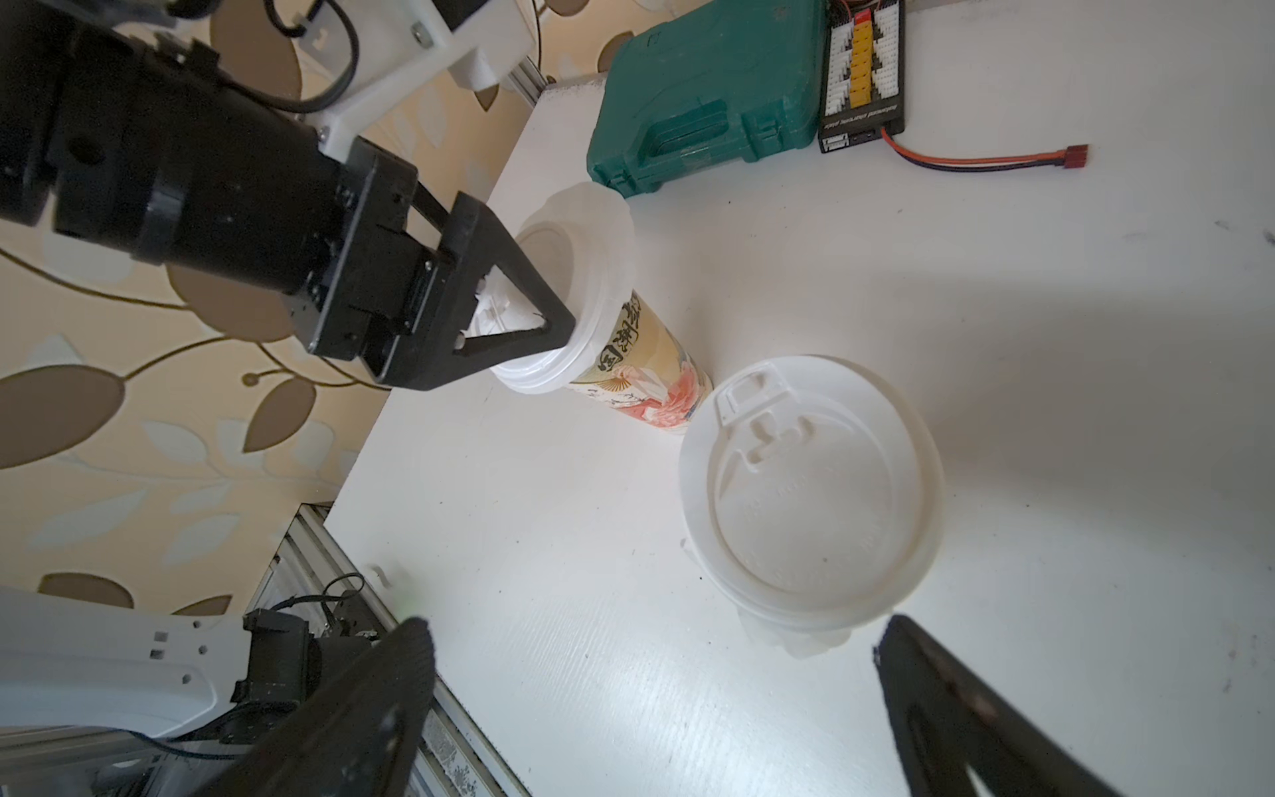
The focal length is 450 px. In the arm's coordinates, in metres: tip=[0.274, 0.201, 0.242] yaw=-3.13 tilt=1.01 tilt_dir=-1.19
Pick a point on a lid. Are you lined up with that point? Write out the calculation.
Lid: pixel (812, 474)
Going straight down, the gripper lands at: (836, 631)
Error right in the image ~ 0.028 m, after correcting for the viewing angle (in raw pixels, the point is left of the landing spot)
Error up in the image ~ 0.046 m
Image right, in the arm's axes = (cos(yaw), sin(yaw)) = (cos(-3.13), sin(-3.13)) = (-1.000, -0.012)
Image up, in the arm's axes = (-sin(yaw), cos(yaw)) = (0.012, -1.000)
Move = error right * image right + error up * image up = 0.028 * (-1.000, -0.012) + 0.046 * (0.012, -1.000) = (-0.027, -0.046) m
New position = tip + move = (0.274, 0.201) + (-0.027, -0.046) = (0.247, 0.155) m
Length of the move = sqrt((-0.027)**2 + (-0.046)**2) = 0.053 m
Lined up (within 0.02 m)? 0.053 >= 0.02, so no
